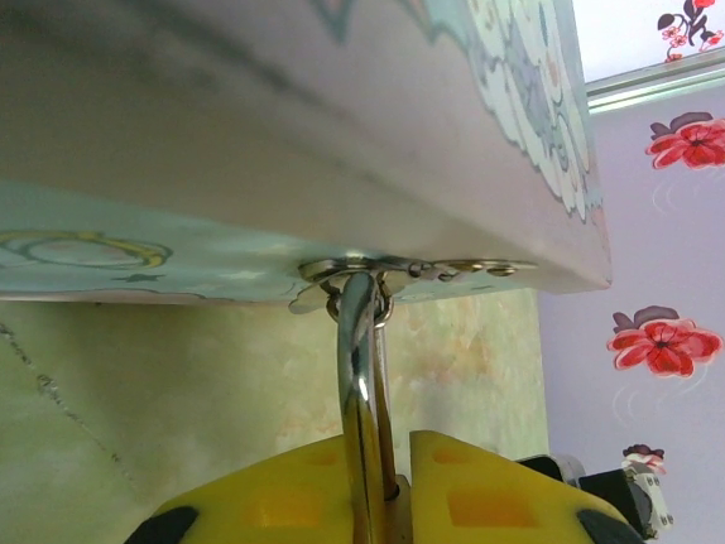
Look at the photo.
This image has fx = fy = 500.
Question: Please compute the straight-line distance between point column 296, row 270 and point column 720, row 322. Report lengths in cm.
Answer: Roughly 65.3 cm in a straight line.

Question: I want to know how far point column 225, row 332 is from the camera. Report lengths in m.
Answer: It's 0.122 m away.

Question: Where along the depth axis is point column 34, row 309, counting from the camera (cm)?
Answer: Around 8.3 cm.

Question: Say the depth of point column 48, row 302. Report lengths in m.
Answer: Roughly 0.085 m.

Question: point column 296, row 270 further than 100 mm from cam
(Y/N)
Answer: N.

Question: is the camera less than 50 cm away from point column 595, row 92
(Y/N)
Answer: N.

